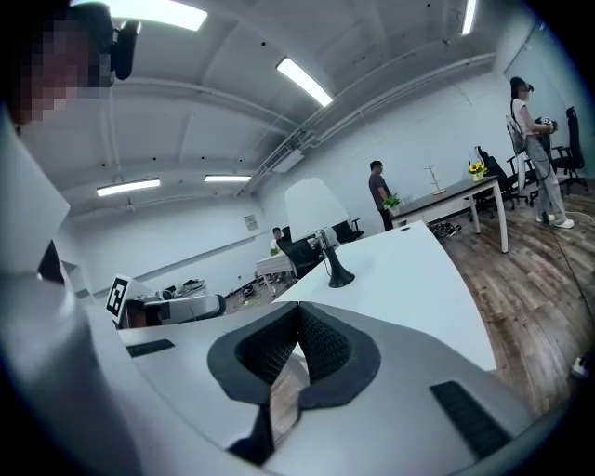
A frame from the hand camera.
How far away does point (414, 210) sit from the point where this was shot? Give it in meters. Use a full sentence.
From where the picture was taken, point (414, 210) is about 1.07 metres away.
Estimate the camera's range to point (292, 138). Give it in meters. Use a full sentence.
By my estimate, point (292, 138) is 3.12 metres from the camera.
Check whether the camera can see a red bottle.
No.
Depth of the lamp at pixel (320, 218) from the viewer? Give it in meters. Use a full sentence. It may not be in the frame, in which case answer absent.
The distance between the lens and the lamp at pixel (320, 218) is 0.40 metres.
